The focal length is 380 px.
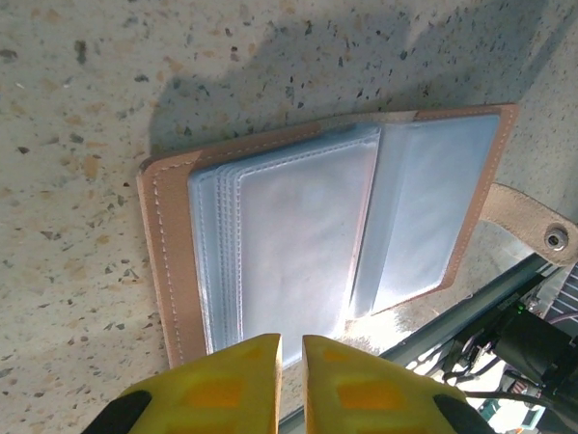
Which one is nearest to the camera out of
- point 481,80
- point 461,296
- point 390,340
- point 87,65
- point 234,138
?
point 87,65

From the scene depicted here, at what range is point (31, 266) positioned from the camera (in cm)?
8.7

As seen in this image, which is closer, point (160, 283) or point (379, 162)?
point (160, 283)

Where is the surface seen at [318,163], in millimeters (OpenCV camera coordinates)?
(9, -16, 113)

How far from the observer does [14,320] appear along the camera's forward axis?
9.1 centimetres

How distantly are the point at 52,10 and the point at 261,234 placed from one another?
0.072m

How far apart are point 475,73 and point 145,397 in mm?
178

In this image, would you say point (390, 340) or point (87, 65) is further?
point (390, 340)

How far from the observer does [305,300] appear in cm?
14.4

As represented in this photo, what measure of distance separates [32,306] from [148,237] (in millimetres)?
32

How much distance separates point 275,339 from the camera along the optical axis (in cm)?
8.5

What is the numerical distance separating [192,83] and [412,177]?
0.096 metres

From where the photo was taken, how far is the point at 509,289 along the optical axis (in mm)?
418

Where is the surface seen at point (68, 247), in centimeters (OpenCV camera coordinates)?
(-5.4, 0.7, 9.1)

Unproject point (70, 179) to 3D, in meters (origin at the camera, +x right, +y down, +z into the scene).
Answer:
(-0.049, -0.008, 0.084)

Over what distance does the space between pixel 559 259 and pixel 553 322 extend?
2.073 ft

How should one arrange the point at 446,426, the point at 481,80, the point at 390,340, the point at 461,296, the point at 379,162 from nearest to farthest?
the point at 446,426 → the point at 379,162 → the point at 481,80 → the point at 390,340 → the point at 461,296

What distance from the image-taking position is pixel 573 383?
1.145 feet

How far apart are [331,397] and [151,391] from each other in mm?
31

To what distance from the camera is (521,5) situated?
0.544ft

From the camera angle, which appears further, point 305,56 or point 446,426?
point 305,56

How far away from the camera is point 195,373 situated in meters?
0.070

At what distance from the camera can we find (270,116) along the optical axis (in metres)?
0.110
